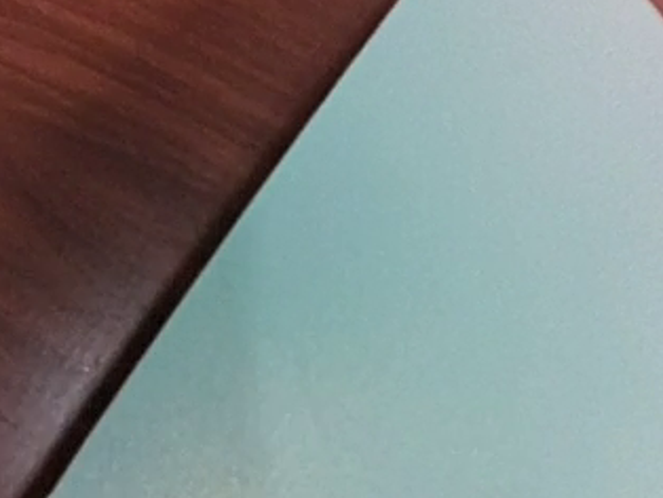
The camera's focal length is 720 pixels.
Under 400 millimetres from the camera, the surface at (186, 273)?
Yes.
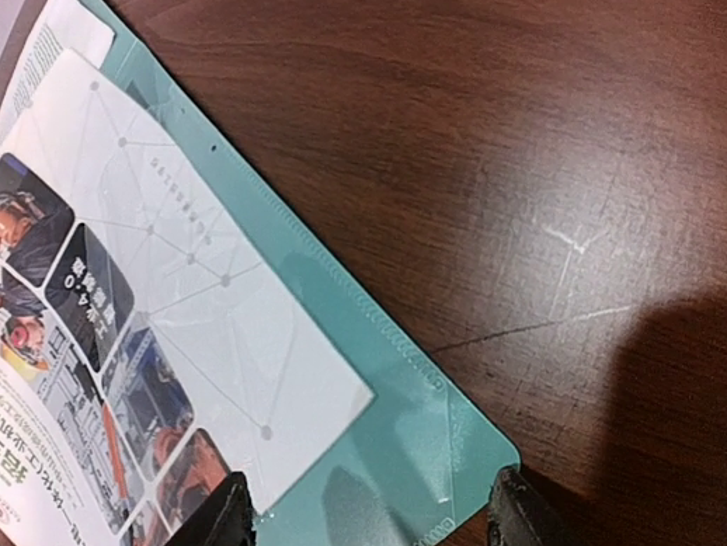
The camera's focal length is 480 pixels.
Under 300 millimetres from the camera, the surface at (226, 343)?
Yes.
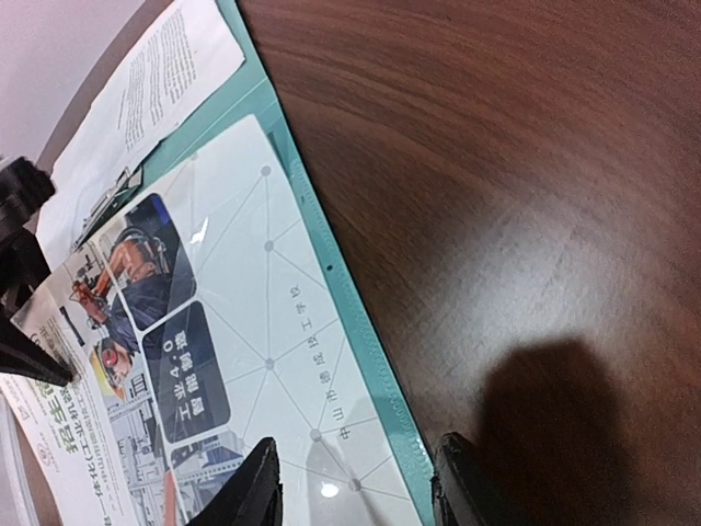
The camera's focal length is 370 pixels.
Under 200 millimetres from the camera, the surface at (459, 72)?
Yes.
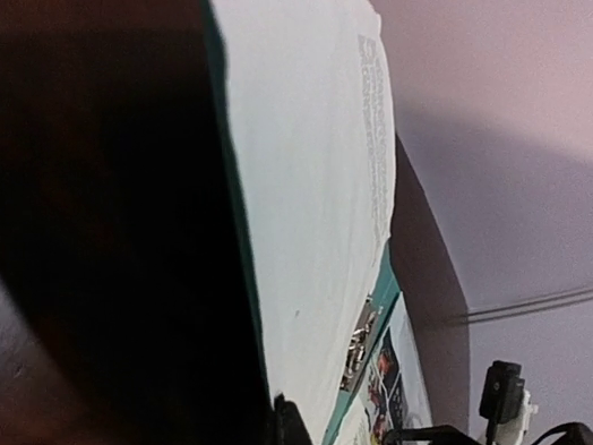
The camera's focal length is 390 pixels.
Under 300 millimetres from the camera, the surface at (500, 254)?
No.
